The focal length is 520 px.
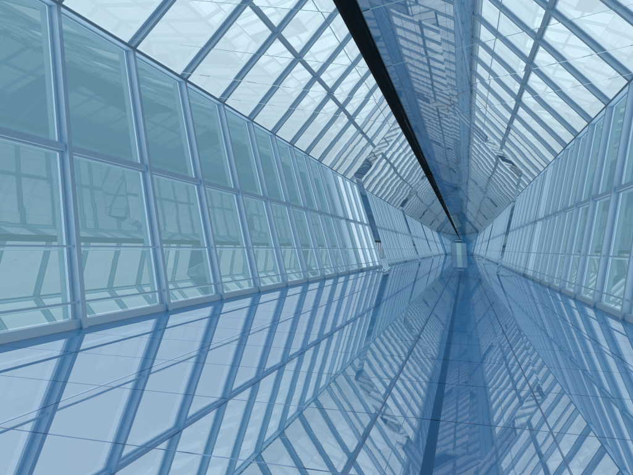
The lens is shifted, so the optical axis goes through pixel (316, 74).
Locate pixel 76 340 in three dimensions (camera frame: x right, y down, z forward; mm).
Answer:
(-2536, 2809, 5527)

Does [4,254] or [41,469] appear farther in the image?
[4,254]

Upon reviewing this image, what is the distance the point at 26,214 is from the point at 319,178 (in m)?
25.8

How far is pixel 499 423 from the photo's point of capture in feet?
10.4

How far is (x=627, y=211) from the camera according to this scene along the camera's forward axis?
2129 centimetres

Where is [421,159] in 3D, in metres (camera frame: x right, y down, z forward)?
(3.37, 2.74, 16.74)

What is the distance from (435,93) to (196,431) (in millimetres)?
7355

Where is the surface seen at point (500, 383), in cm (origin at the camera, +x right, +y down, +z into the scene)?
(145, 243, 412)

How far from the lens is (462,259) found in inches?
2198

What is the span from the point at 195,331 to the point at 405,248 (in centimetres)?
3738

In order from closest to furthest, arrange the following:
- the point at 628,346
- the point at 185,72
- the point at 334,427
the point at 334,427 → the point at 628,346 → the point at 185,72

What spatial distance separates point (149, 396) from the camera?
358cm

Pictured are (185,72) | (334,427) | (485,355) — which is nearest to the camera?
(334,427)

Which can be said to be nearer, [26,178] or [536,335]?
[536,335]

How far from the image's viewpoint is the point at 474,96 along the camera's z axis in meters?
10.2

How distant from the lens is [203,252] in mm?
32756

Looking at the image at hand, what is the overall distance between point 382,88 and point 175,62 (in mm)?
4078

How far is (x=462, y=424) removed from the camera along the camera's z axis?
3137mm

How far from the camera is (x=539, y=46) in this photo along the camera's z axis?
8124mm

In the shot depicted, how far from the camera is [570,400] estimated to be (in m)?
3.70

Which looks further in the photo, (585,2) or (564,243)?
(564,243)

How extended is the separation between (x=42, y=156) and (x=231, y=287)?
24713mm

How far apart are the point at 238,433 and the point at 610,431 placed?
2167mm
